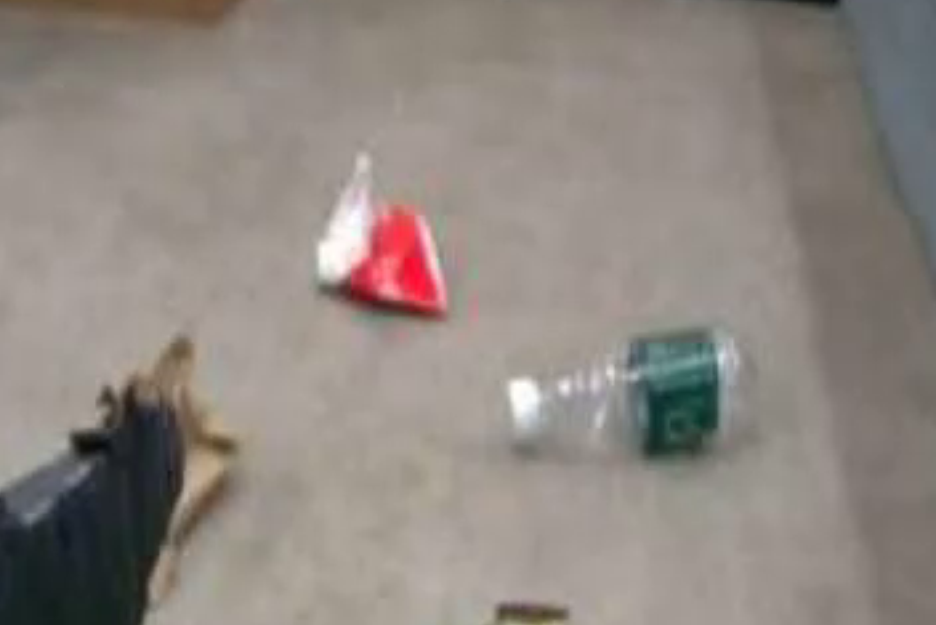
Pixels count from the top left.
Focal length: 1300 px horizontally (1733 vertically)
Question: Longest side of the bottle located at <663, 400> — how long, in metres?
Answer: 0.17

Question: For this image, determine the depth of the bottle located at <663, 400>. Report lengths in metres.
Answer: 0.91

